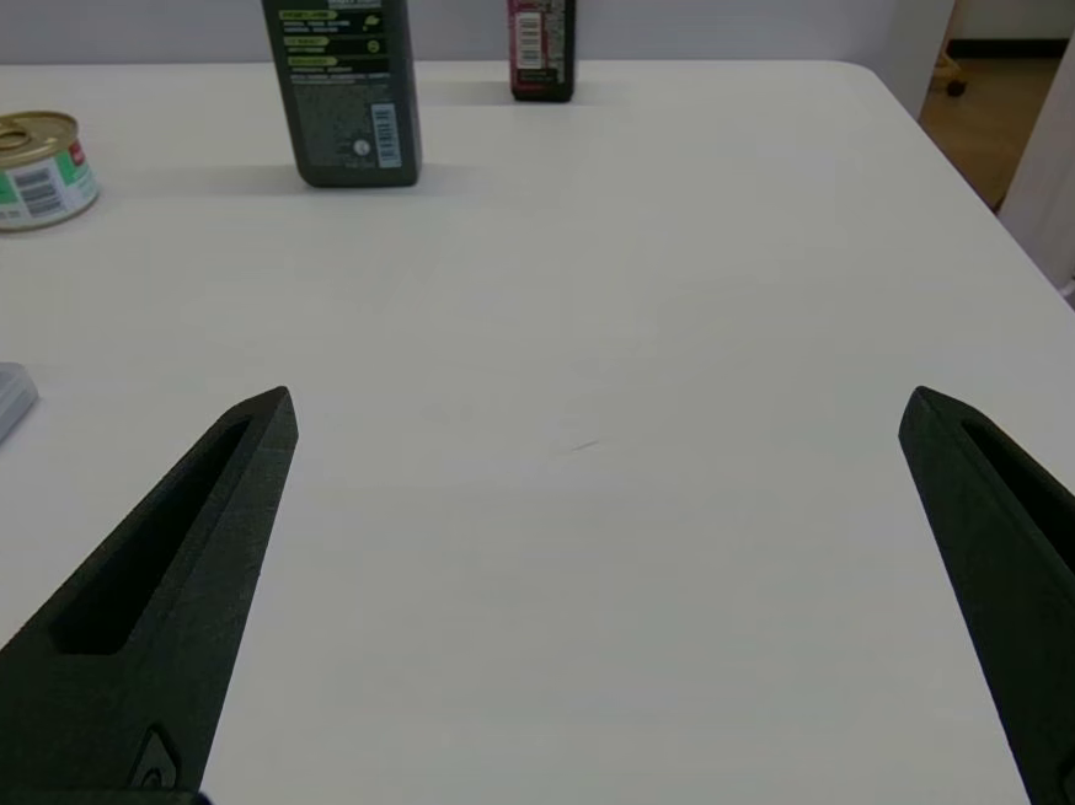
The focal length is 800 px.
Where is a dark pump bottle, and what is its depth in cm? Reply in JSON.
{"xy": [337, 38], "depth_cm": 39.4}
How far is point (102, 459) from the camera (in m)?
0.330
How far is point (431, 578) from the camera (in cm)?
28.7
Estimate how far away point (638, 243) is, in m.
0.425
